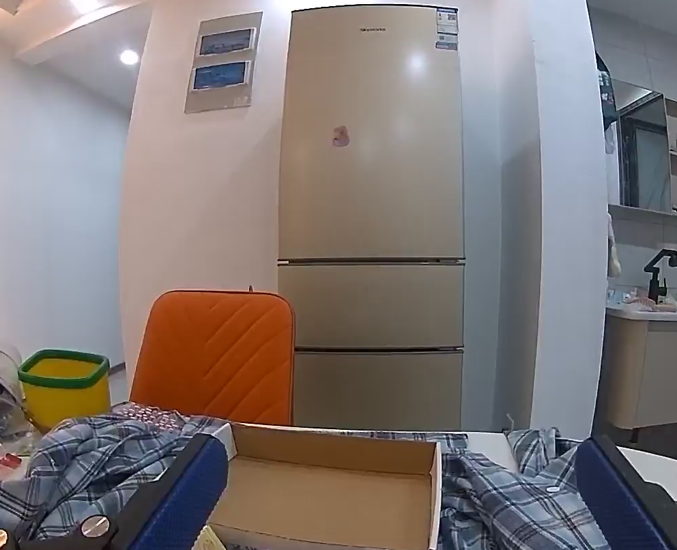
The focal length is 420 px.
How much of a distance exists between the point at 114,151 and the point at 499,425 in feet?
11.91

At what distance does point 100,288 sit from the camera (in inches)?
125.79

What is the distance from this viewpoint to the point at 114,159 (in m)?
3.27

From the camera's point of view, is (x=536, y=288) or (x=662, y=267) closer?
(x=536, y=288)

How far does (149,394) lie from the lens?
73.4 centimetres

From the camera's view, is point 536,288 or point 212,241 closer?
point 536,288

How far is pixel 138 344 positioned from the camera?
5.824ft

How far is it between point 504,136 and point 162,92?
154.9cm

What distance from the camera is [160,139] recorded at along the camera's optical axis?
5.727 ft

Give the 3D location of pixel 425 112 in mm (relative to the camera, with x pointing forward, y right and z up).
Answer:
(1115, 233, 468)

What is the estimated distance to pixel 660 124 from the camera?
4.699 ft

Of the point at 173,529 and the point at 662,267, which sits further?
the point at 662,267

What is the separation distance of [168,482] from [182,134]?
6.268 feet

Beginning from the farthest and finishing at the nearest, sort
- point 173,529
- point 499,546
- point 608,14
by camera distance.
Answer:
1. point 608,14
2. point 499,546
3. point 173,529

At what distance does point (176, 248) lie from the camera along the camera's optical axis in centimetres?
174.4

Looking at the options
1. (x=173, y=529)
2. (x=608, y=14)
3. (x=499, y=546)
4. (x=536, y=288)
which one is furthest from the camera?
(x=608, y=14)

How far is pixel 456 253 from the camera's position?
1110 millimetres

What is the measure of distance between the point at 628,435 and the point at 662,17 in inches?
83.54

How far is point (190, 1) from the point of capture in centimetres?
172.4

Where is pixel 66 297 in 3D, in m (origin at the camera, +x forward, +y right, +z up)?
(2.778, -2.144, -0.118)

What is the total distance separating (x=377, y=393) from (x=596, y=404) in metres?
0.85

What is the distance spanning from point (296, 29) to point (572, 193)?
3.279ft

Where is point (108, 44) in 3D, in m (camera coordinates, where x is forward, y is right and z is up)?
(2.147, -1.564, 1.529)
